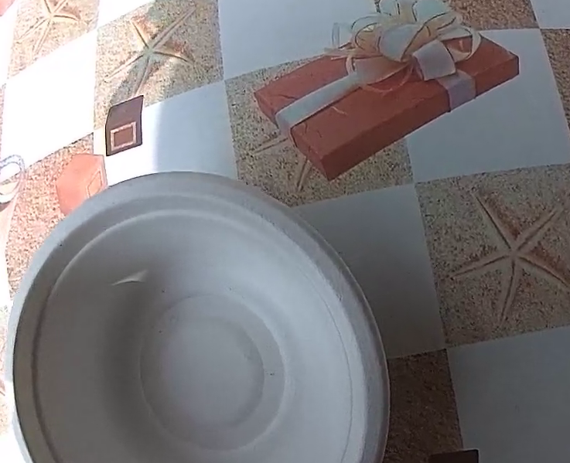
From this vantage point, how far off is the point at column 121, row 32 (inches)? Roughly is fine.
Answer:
9 inches
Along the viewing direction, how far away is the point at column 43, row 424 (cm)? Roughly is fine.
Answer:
15 centimetres
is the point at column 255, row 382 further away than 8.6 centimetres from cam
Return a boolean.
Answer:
true
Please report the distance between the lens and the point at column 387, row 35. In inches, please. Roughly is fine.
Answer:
8 inches
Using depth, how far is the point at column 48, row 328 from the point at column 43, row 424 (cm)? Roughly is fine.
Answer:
4 centimetres
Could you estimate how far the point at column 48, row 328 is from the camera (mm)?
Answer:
160 millimetres
